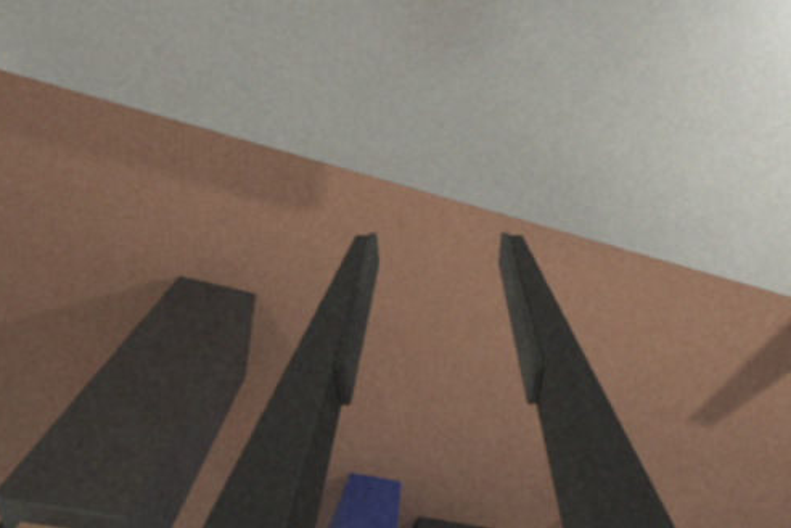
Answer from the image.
does the gripper's pointing line pass within 2 centimetres of the spot at (434,39) Answer: yes
Could you work out how far sideways the hand has to go to line up with the spot at (364,132) in cm? Answer: 7.1 centimetres left
Give the along-axis distance from the fingertip plane to the spot at (434,39). (in cm) Answer: 29.4 centimetres
How far to go forward till I'm level with the spot at (364,132) in cm? Answer: 29.7 centimetres
